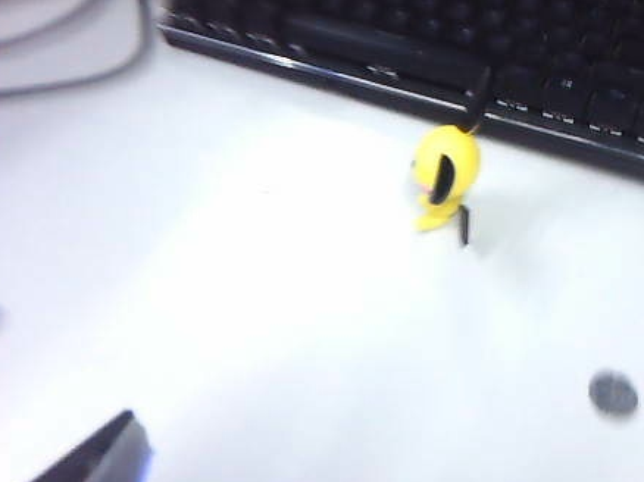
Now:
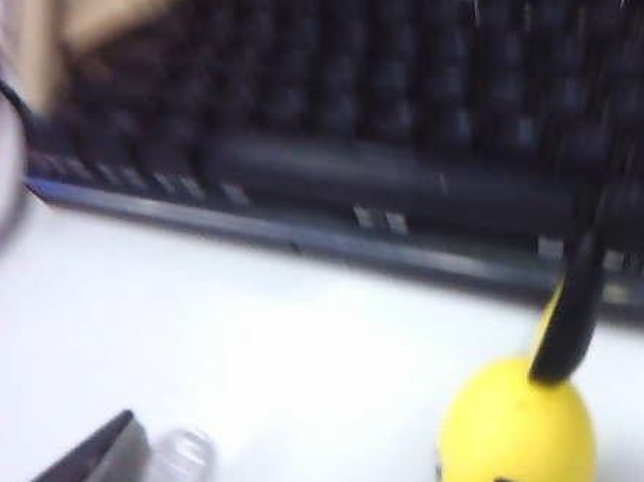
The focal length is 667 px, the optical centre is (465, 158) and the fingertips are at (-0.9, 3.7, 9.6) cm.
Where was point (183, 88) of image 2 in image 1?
out of view
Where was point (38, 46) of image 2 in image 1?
out of view
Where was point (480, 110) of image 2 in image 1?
[443, 20]
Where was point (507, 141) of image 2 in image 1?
[457, 38]
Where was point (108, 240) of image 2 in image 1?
[210, 69]
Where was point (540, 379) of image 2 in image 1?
[463, 128]
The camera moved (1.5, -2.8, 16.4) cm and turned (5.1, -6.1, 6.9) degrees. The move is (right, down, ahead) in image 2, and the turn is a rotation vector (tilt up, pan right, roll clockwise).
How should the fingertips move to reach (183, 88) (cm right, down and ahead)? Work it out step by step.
Same point in image 1: out of view, so can't triangulate
Depth: about 22.8 cm
Right of the camera = (x - centre x) * depth / focal length = (183 - 465) * 22.8 / 667 = -9.6 cm
Down from the camera = (y - centre y) * depth / focal length = (88 - 158) * 22.8 / 667 = -2.4 cm
Offset = (right, down, depth) - fingertips = (-9.6, -2.4, 22.8) - (-0.9, 3.7, 9.6) = (-8.7, -6.1, 13.2) cm
Would closing now pinch that exact spot? no
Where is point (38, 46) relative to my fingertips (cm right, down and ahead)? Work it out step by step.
Same point in image 1: out of view, so can't triangulate
Depth: about 26.7 cm
Right of the camera = (x - centre x) * depth / focal length = (38 - 465) * 26.7 / 667 = -17.1 cm
Down from the camera = (y - centre y) * depth / focal length = (46 - 158) * 26.7 / 667 = -4.5 cm
Offset = (right, down, depth) - fingertips = (-17.1, -4.5, 26.7) - (-0.9, 3.7, 9.6) = (-16.2, -8.2, 17.1) cm
Would closing now pinch that exact spot? no
